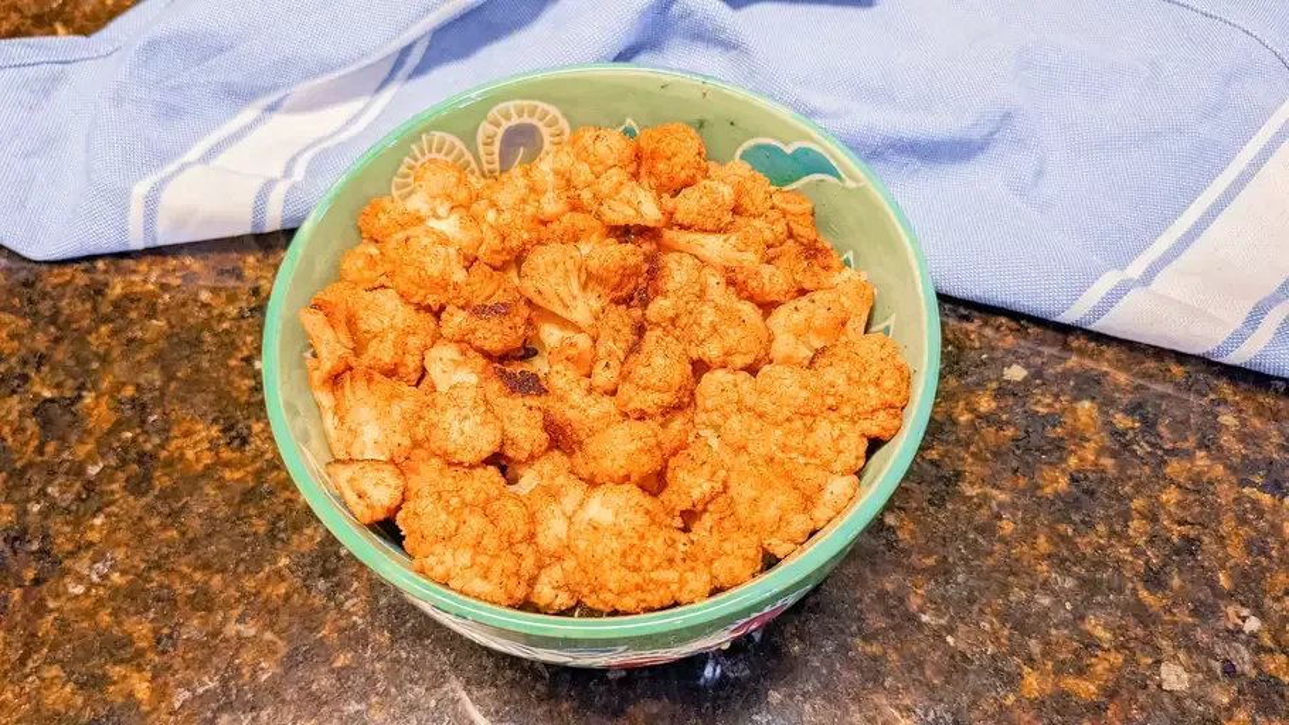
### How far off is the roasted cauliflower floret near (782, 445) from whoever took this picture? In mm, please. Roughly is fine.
357 mm

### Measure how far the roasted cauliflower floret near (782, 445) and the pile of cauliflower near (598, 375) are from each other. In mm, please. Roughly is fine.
53 mm

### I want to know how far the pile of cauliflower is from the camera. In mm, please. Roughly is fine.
360 mm

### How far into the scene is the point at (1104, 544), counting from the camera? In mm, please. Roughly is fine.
415 mm

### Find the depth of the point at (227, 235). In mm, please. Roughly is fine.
473 mm

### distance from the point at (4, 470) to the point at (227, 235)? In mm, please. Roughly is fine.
109 mm

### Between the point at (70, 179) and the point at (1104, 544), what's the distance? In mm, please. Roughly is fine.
371 mm

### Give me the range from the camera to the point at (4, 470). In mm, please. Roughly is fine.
431 mm

